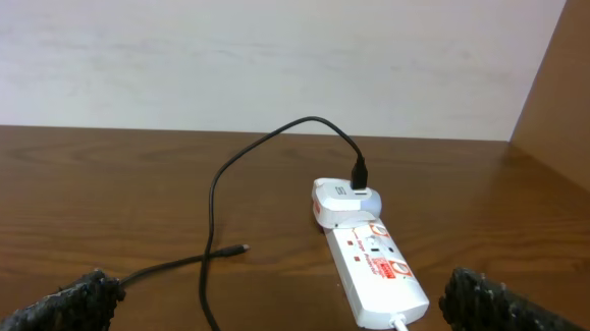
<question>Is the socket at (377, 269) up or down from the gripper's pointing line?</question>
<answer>down</answer>
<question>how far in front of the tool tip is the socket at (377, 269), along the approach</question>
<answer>roughly 6.4 in</answer>
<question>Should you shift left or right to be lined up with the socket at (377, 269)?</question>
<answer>right</answer>
